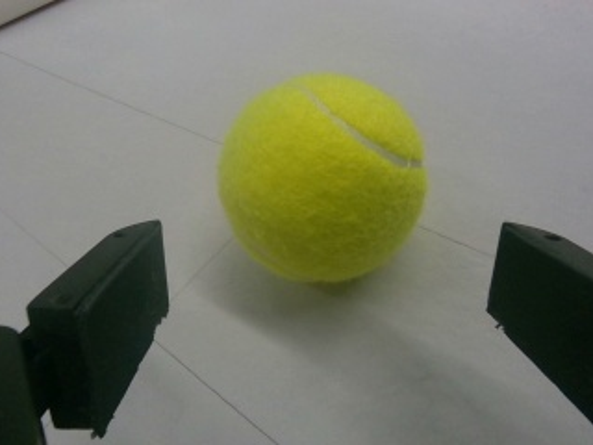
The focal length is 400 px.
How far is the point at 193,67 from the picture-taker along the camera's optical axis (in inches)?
10.50

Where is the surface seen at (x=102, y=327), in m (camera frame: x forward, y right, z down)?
(0.067, -0.033, 0.018)

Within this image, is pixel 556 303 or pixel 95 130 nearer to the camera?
pixel 556 303

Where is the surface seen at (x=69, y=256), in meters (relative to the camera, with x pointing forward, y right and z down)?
(0.171, -0.097, 0.015)

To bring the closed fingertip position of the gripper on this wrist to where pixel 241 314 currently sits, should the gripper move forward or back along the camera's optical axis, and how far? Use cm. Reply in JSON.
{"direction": "forward", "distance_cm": 3.0}

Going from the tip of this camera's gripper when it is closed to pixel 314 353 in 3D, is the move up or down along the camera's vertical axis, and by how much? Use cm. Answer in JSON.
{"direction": "down", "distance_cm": 3.6}

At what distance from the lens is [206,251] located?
0.164 meters

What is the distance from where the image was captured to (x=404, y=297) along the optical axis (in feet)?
0.459

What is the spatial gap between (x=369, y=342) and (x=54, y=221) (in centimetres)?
15.3

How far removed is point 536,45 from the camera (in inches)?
9.26

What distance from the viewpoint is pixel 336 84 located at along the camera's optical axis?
115 mm

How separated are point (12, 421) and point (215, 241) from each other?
12.0cm

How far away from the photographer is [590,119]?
188 millimetres

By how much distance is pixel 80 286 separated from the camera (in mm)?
67

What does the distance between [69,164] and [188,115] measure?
0.226 ft

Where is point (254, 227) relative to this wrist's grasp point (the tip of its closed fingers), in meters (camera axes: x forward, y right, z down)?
(0.001, -0.019, -0.005)

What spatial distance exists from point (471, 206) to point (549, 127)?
0.066 m

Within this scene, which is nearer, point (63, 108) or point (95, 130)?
point (95, 130)

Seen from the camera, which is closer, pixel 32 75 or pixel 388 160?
pixel 388 160

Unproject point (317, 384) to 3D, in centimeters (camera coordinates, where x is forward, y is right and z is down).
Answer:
(12.4, 0.7, 5.0)

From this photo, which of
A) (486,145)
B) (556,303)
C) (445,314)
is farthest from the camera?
(486,145)

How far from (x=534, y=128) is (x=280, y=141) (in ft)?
0.466

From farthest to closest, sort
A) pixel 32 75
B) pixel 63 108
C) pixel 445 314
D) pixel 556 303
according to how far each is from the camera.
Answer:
pixel 32 75 > pixel 63 108 > pixel 445 314 > pixel 556 303

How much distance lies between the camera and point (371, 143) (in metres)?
0.106

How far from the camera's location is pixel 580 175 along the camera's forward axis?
16.6cm

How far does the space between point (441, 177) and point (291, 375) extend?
0.344 ft

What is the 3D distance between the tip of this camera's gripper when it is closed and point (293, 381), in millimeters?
46
